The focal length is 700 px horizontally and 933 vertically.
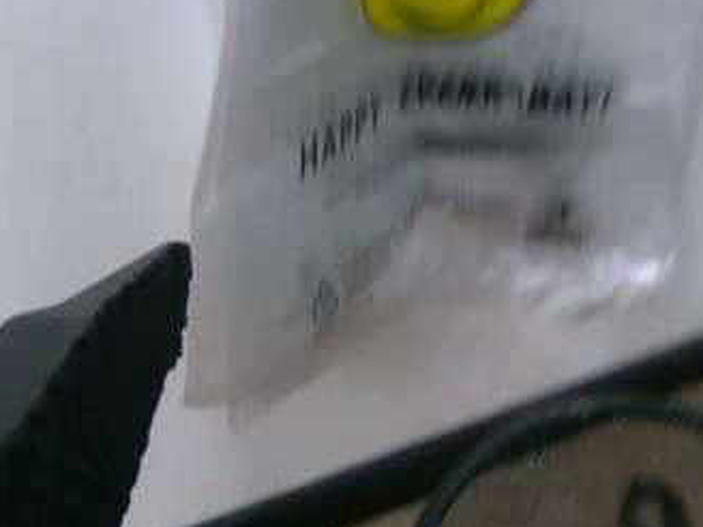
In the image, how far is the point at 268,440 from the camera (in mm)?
524

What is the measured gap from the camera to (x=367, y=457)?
574mm

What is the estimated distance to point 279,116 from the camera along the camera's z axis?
0.320 m

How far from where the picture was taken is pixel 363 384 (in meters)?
0.535

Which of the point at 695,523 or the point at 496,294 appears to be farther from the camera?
the point at 496,294

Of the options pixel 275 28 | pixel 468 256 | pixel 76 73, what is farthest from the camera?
pixel 468 256

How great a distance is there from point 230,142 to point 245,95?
1.6 cm

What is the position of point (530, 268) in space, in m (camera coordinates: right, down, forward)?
(0.123, 0.003, 0.467)

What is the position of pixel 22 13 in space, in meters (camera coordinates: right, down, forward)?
(-0.157, -0.090, 0.347)

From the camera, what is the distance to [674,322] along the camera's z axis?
653 millimetres

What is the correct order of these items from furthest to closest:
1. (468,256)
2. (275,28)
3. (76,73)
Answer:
1. (468,256)
2. (76,73)
3. (275,28)

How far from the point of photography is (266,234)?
33.7 cm

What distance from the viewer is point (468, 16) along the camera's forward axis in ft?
1.289

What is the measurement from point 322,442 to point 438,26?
0.874 ft

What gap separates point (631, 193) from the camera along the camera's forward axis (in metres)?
0.438

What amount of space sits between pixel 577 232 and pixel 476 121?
0.094 meters

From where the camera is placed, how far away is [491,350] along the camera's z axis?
572 mm

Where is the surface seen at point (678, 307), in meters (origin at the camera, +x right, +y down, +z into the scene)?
(0.313, 0.031, 0.644)

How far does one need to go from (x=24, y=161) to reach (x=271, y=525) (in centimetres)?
28.9

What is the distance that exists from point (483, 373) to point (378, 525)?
0.131m

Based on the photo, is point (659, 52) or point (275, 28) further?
point (659, 52)

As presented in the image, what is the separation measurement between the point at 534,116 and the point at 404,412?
0.744 ft

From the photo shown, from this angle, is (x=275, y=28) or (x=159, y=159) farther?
(x=159, y=159)
